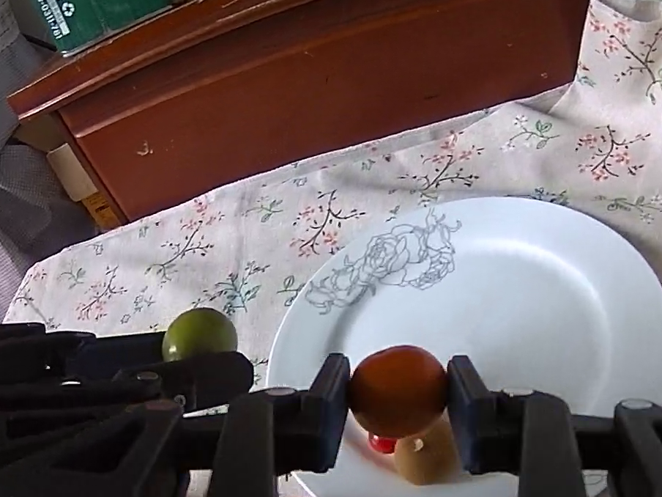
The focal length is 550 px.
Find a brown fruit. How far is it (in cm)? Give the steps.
Pixel: (395, 386)
Opposite edges: (383, 349), (412, 435)
Apparent size = √((412 − 383)² + (435 − 349)²) = 91 px
True size ≈ 2.3 cm
Depth = focal length × true size / apparent size = 550 × 2.3 / 91 = 13.9 cm
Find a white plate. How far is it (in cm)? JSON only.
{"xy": [526, 287], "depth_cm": 28.3}
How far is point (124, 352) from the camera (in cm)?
18.7
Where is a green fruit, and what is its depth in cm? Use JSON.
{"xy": [201, 330], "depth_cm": 19.1}
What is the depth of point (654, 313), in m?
0.236
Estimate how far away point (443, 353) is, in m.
0.270
